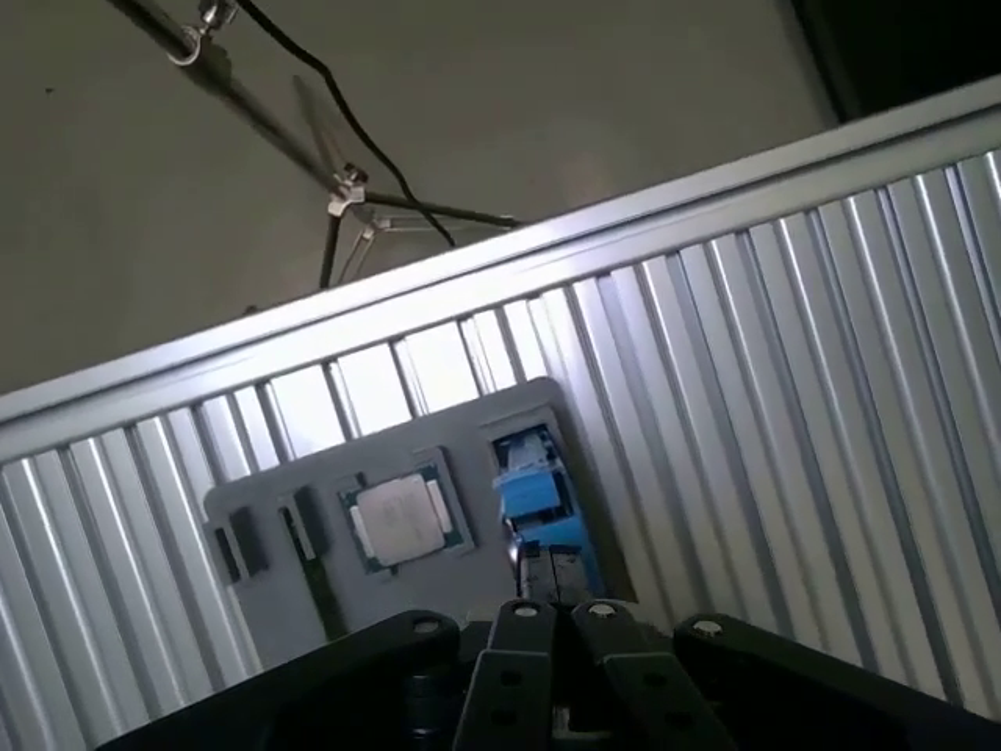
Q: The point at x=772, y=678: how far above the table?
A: 9.7 inches
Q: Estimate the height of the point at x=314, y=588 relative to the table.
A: 1.1 inches
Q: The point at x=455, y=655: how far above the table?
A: 9.4 inches
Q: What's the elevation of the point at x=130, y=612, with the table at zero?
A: 0.0 inches
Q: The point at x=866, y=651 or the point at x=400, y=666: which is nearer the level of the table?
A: the point at x=866, y=651
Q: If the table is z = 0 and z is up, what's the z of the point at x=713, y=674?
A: 9.5 inches
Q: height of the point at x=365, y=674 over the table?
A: 9.9 inches
